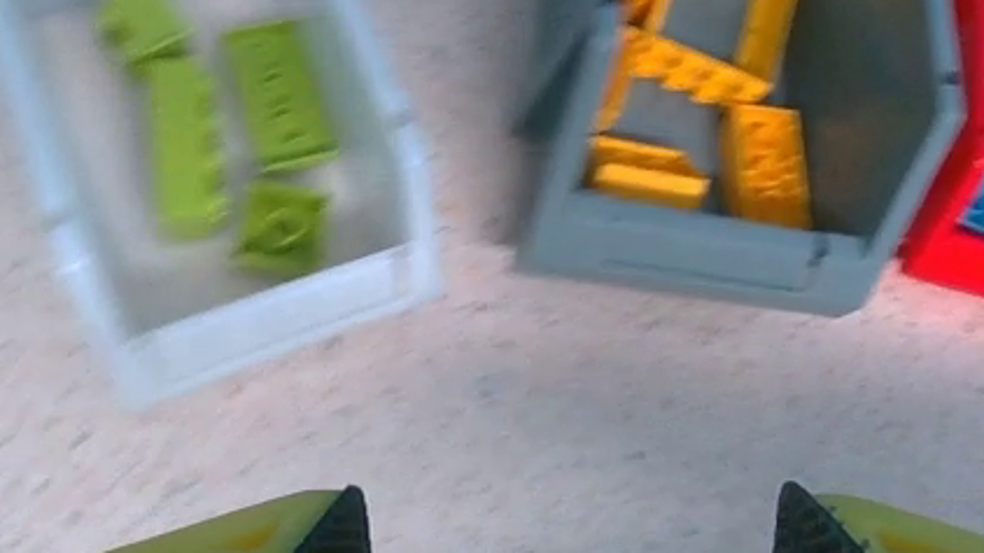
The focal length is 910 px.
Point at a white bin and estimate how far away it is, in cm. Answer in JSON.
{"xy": [259, 325], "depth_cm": 31.7}
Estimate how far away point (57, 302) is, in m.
0.337
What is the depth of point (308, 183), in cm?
37.8
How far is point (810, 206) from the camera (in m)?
0.426
